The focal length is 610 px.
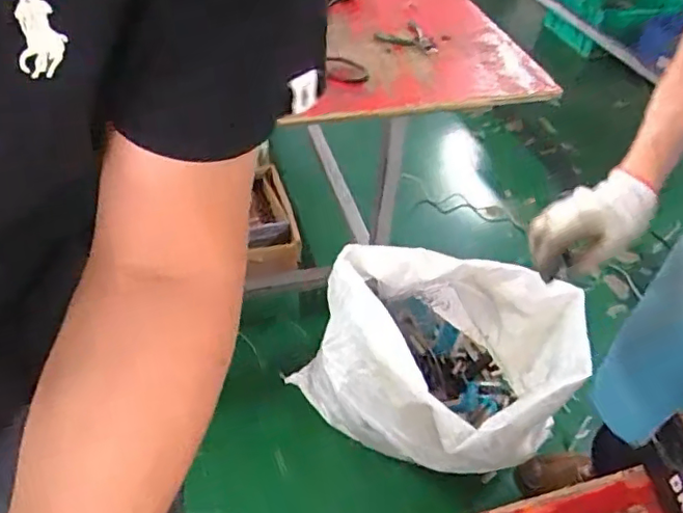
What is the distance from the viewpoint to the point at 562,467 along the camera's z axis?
51.39 inches

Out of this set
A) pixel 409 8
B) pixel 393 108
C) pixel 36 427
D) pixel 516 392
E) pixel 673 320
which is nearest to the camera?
pixel 36 427

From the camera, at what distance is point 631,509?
504 millimetres

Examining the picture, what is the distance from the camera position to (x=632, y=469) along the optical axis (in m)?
0.525

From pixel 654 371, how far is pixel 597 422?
0.592 m

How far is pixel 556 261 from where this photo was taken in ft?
2.333

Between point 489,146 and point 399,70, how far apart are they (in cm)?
123.3

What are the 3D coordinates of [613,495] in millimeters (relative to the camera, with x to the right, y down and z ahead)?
(230, 202, 512)

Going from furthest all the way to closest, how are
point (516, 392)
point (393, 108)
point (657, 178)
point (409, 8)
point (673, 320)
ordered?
point (516, 392) > point (409, 8) > point (393, 108) > point (673, 320) > point (657, 178)

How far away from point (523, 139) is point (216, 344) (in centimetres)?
197.0

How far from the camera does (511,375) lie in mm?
1308

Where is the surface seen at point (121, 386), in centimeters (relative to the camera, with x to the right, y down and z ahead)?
(-11.2, 6.7, 31.0)

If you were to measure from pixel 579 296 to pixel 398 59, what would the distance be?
0.553m

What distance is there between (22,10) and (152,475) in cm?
22.5

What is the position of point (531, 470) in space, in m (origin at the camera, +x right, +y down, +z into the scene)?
(0.409, 0.460, 1.300)

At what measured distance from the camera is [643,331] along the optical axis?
2.821 ft

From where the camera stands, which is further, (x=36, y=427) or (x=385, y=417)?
(x=385, y=417)

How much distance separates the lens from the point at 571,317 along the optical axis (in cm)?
115.0

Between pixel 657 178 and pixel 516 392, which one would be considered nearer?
pixel 657 178

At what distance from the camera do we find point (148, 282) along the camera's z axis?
31.7 centimetres

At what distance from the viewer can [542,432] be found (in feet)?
4.107

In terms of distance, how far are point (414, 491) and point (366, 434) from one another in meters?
0.163

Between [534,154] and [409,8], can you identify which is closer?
[409,8]
